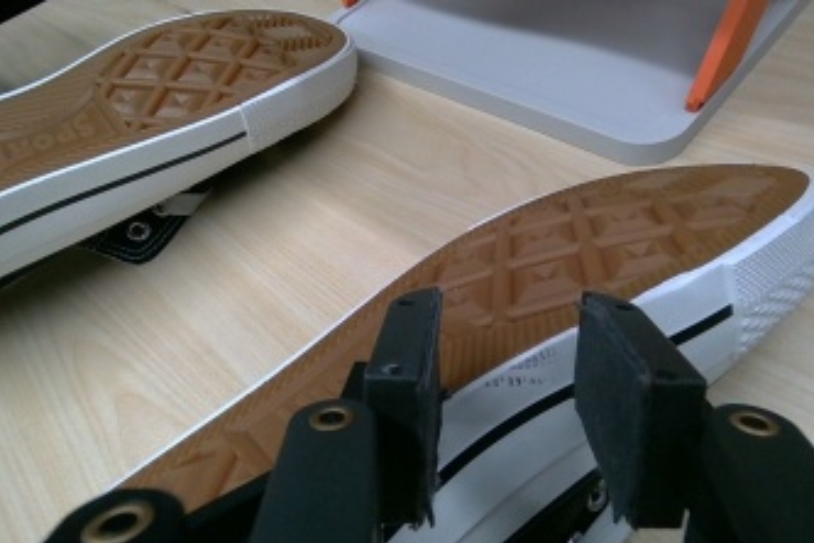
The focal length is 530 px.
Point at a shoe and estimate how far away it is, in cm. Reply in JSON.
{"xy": [74, 157], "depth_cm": 20.2}
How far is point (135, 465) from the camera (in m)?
0.191
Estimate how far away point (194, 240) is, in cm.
25.7
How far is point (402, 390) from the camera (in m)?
0.070
